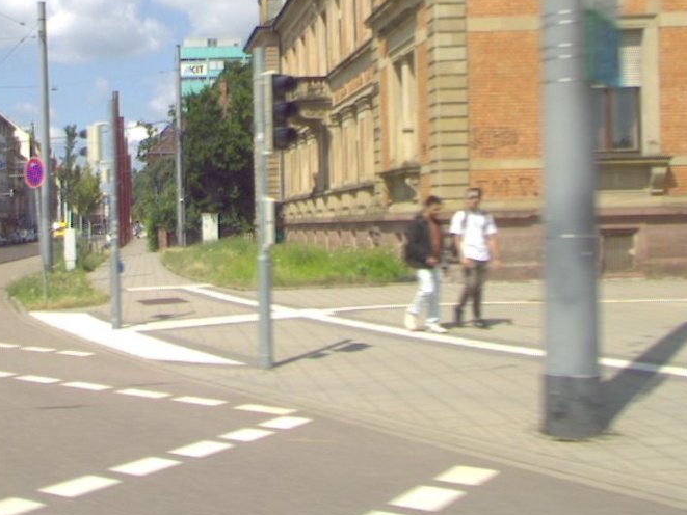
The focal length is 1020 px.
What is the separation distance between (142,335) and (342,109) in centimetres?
2304

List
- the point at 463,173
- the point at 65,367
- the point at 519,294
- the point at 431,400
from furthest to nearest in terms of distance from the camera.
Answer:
the point at 463,173, the point at 519,294, the point at 65,367, the point at 431,400

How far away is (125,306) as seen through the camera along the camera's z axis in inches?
739

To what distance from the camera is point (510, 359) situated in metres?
11.5

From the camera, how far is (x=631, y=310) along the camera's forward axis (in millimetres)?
16197

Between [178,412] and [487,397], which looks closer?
[178,412]

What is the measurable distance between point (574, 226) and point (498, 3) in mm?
15703

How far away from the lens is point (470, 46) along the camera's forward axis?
74.8ft

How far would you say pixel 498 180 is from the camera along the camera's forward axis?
2296 centimetres

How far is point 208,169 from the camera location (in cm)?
6597

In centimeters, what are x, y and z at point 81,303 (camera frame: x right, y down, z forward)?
(-517, 90, 1970)

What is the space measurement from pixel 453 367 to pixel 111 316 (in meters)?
8.09

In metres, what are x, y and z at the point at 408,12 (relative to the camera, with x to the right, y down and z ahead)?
(1.42, -5.45, 24.32)

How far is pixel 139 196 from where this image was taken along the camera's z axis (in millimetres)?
73575

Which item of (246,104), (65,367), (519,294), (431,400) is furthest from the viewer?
(246,104)

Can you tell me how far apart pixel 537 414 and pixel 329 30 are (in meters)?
31.7

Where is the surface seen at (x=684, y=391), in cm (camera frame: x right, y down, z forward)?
(287, 112, 973)

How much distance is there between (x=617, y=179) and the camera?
23485 millimetres

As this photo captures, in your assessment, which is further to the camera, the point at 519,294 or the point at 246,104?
the point at 246,104

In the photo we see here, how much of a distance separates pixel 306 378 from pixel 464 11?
1377 centimetres

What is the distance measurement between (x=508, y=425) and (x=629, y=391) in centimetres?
175

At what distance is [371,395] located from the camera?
976 cm

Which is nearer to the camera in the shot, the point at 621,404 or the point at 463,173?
the point at 621,404
